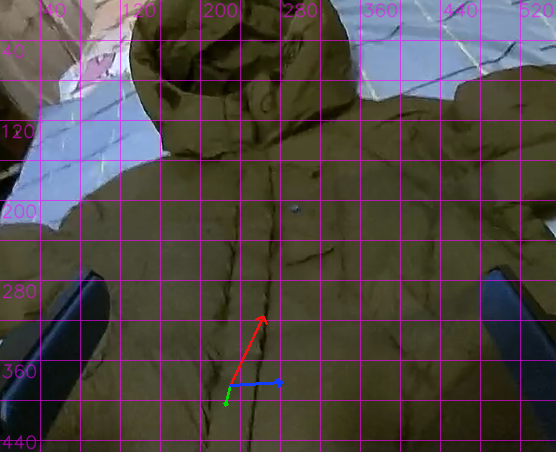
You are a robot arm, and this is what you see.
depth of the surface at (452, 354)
Maybe 32.0 cm.
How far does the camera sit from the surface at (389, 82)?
Close to 60.3 cm.
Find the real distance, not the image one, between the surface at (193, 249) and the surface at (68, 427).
Around 25.5 cm, point to point.
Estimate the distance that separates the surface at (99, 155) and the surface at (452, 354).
Best guess: 69.8 cm.
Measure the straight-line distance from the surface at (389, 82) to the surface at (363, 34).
16.1 cm
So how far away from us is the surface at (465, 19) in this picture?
It's about 61.9 cm away.
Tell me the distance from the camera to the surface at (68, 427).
Maybe 39.2 cm.
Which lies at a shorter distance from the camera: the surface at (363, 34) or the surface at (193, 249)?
The surface at (193, 249) is nearer.
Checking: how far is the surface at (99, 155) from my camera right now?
About 78.8 cm.
